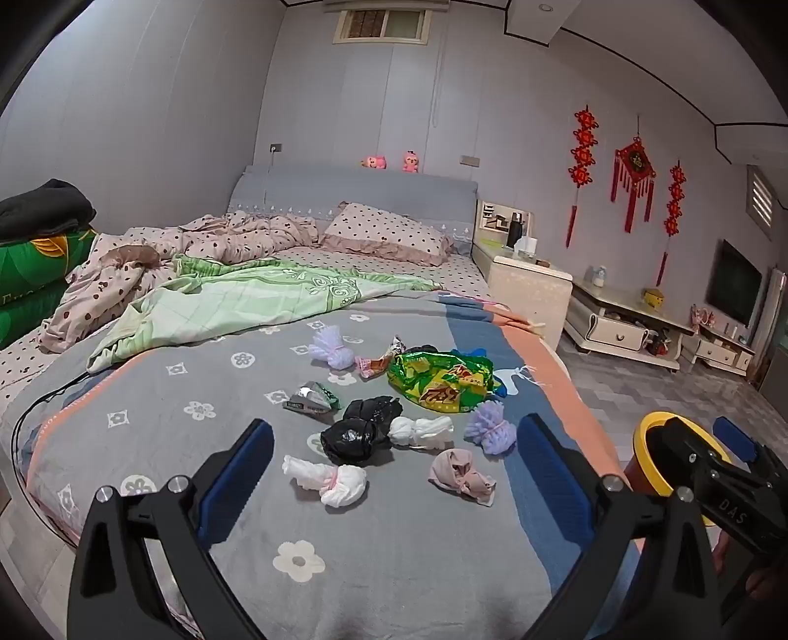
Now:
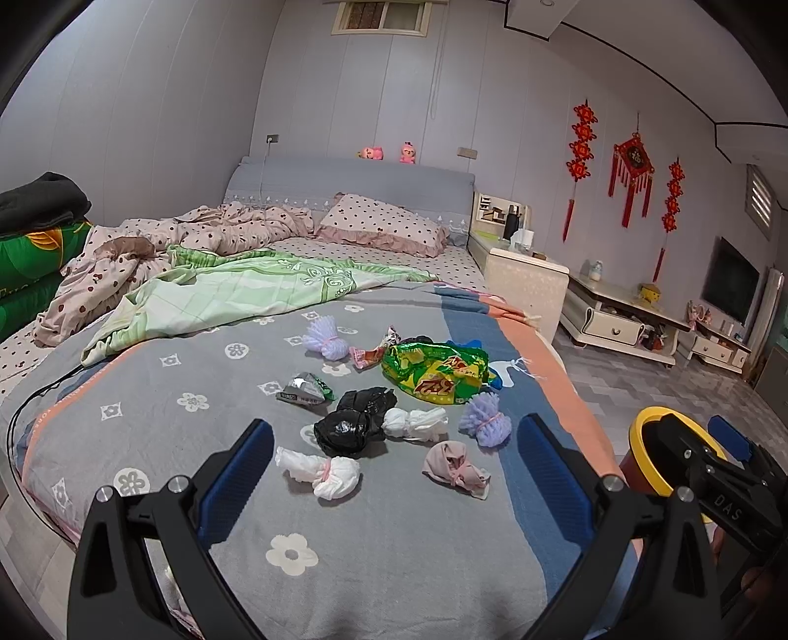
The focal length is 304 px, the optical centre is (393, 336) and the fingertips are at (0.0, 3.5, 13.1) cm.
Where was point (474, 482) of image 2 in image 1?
[479, 489]
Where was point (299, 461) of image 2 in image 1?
[306, 469]
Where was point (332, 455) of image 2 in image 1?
[339, 464]
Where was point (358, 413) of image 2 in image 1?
[365, 422]
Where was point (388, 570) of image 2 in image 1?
[395, 576]
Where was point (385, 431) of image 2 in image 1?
[392, 439]
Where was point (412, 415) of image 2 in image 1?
[418, 424]
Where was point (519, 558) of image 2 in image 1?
[525, 563]
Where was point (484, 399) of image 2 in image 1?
[489, 407]
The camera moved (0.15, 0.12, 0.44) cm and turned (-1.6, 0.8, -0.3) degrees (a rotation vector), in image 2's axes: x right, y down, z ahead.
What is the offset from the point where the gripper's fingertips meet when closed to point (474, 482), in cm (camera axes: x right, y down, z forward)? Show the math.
Match in image 1: (479, 489)
Lens distortion: too large to triangulate
Estimated depth ≈ 27.4 cm
Right of the camera ≈ 8.1 cm
Down from the camera ≈ 14.8 cm
From the fingertips = (right, down, depth) - fingertips = (8.1, 14.8, 27.4) - (0.0, 3.5, 13.1) = (8.1, 11.3, 14.3) cm
Would the fingertips close on that exact spot? no
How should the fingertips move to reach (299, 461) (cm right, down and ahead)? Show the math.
Match in image 1: (306, 469)
Lens distortion: too large to triangulate
Estimated depth ≈ 25.3 cm
Right of the camera ≈ -8.7 cm
Down from the camera ≈ 11.6 cm
From the fingertips = (right, down, depth) - fingertips = (-8.7, 11.6, 25.3) - (0.0, 3.5, 13.1) = (-8.7, 8.1, 12.2) cm
Would the fingertips close on that exact spot? no
